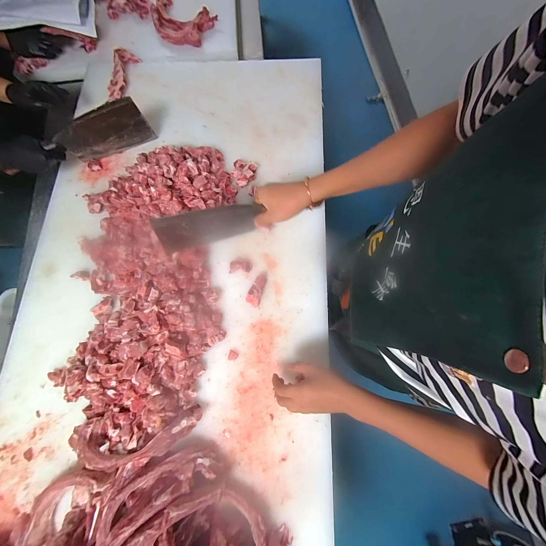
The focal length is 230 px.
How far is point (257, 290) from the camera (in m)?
0.57
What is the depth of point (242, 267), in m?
0.58
